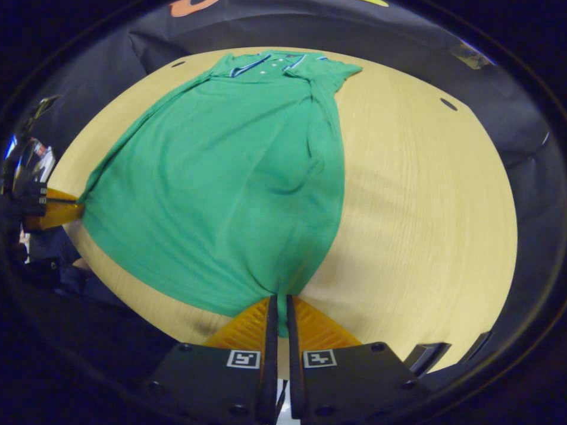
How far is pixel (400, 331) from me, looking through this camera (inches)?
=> 4.4
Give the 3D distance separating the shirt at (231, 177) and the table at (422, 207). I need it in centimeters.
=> 18.8
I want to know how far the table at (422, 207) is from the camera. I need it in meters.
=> 0.153
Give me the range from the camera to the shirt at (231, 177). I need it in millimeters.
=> 169
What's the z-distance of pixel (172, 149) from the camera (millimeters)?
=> 187
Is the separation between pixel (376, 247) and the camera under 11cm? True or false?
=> false
